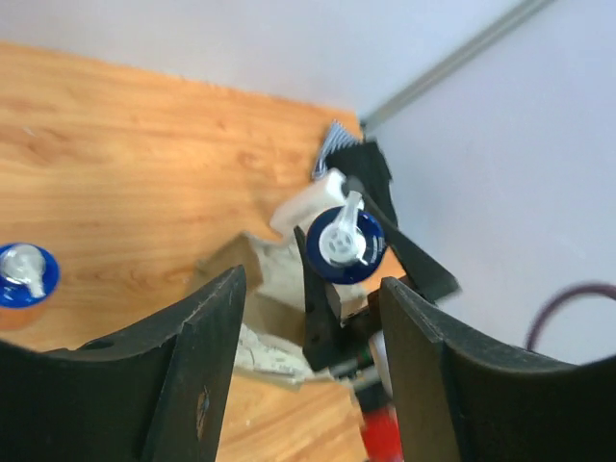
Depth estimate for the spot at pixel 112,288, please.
Around 0.468 m.
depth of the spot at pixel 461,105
Around 0.818 m.
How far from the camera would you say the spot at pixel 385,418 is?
Around 0.173 m.
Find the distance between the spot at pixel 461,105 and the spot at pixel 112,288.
Around 0.760 m.
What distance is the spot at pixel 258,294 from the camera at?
Around 0.600 m.
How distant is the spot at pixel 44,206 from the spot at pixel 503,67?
Around 0.827 m.
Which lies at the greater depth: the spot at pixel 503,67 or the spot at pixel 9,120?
The spot at pixel 503,67.
